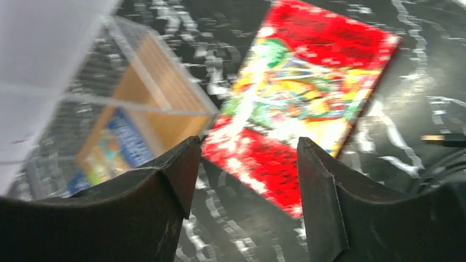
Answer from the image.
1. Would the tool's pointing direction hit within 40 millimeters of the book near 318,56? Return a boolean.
False
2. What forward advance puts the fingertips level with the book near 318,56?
Approx. 0.13 meters.
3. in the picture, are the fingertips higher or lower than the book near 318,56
Lower.
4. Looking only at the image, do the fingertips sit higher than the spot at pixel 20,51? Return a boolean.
False.
